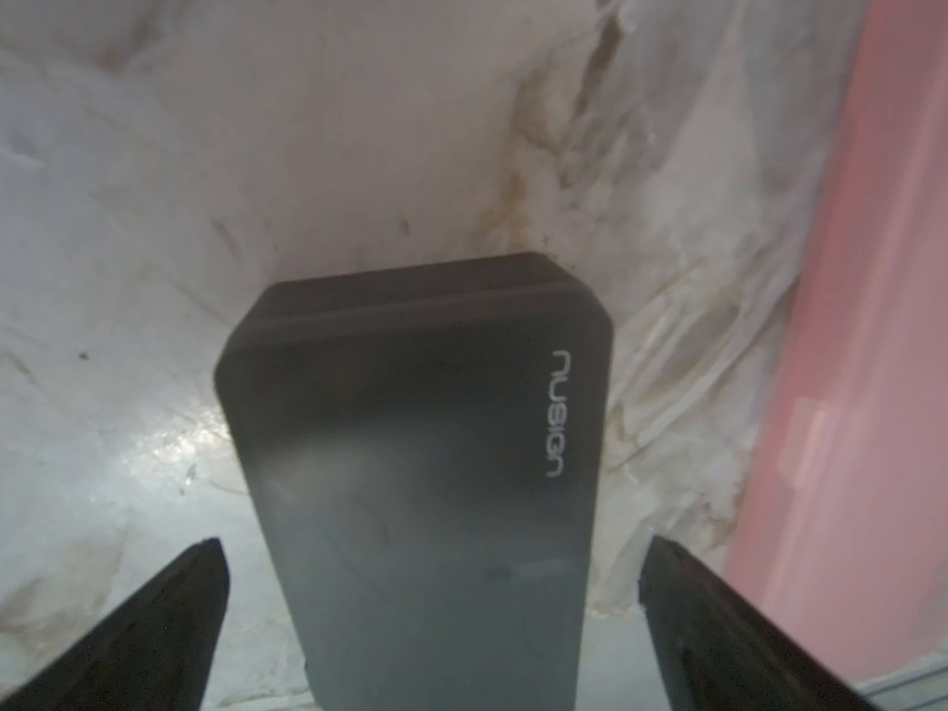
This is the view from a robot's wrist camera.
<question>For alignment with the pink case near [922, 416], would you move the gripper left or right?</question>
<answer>Right</answer>
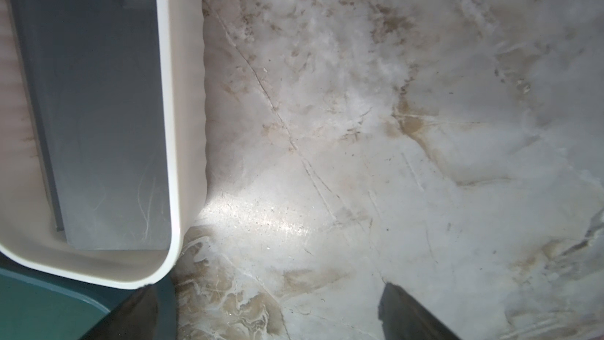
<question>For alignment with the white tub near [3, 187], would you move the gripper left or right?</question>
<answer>Left</answer>
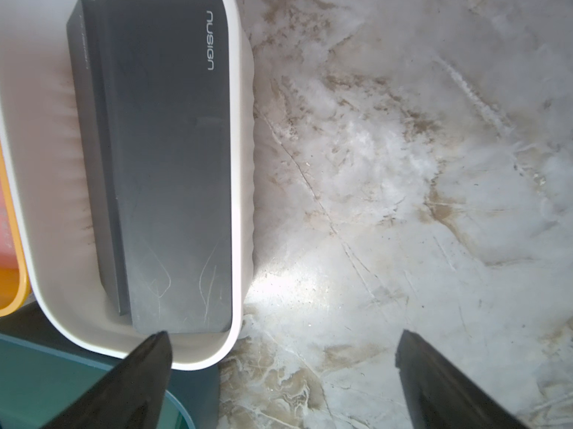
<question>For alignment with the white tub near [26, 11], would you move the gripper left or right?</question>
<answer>Left</answer>
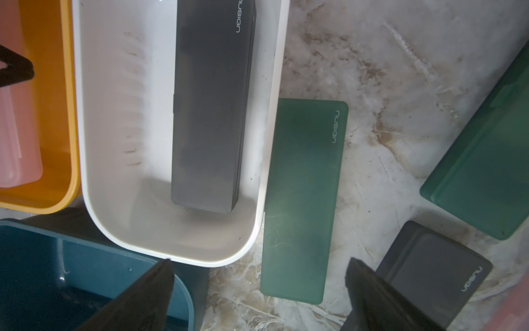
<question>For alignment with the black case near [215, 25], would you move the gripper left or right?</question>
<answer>Left</answer>
